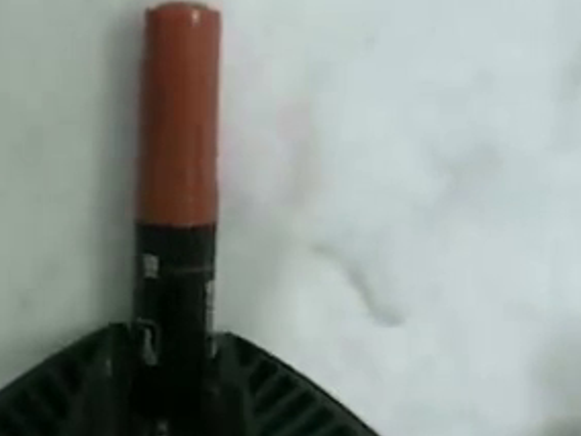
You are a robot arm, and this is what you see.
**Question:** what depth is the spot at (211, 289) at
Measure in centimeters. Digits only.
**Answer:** 13.2

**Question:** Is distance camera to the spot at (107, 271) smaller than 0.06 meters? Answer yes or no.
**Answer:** No.

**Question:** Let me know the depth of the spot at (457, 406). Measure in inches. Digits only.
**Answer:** 5.6

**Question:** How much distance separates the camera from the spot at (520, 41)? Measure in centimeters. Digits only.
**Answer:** 13.0

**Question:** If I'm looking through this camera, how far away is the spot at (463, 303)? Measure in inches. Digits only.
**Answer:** 5.5

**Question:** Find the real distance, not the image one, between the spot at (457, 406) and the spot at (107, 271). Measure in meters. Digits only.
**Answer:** 0.057

